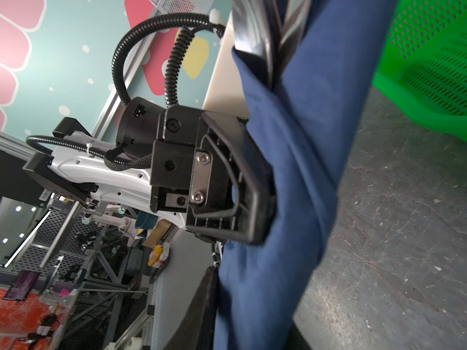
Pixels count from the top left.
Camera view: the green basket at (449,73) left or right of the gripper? Right
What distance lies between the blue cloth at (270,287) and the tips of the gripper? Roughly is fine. 5 centimetres
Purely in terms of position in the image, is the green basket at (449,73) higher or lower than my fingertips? Higher
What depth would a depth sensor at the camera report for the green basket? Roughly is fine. 29 centimetres
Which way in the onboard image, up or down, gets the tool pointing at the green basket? Up
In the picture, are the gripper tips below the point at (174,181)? Yes
